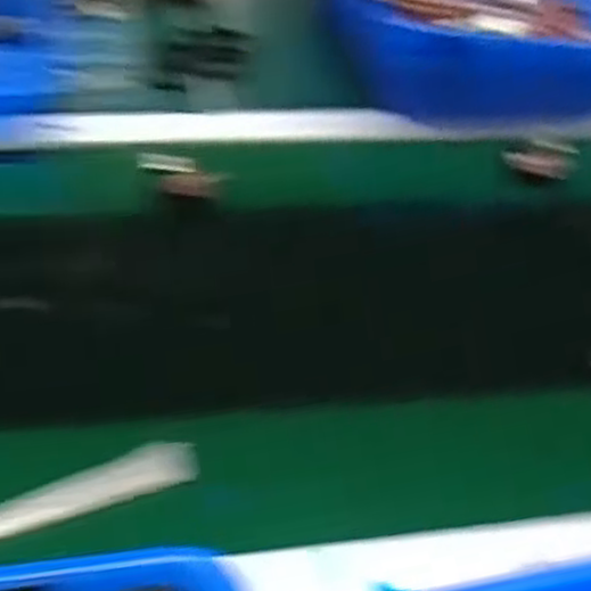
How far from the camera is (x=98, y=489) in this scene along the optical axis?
0.441 m

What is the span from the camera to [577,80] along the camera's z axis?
0.759m

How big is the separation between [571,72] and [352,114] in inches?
7.31

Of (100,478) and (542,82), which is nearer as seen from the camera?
(100,478)

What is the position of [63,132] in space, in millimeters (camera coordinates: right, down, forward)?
(-196, -136, 738)

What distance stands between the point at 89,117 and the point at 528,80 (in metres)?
0.365

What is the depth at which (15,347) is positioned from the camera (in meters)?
1.036

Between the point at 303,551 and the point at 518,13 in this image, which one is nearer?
the point at 303,551

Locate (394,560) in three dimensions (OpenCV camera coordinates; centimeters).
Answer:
(5.0, 13.4, 43.8)

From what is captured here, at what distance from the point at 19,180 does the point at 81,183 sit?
0.051 metres

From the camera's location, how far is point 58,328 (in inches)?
41.41

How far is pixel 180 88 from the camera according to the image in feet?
2.510

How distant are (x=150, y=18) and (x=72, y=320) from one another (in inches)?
14.85

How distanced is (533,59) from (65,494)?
506mm

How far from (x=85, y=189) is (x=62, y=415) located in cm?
39.9

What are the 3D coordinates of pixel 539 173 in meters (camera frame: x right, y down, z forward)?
(0.199, -0.099, 0.732)

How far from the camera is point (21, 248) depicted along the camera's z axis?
105.4 centimetres

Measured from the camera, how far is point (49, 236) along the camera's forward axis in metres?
1.065

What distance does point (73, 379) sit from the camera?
1.059m

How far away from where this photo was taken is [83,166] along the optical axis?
748 millimetres
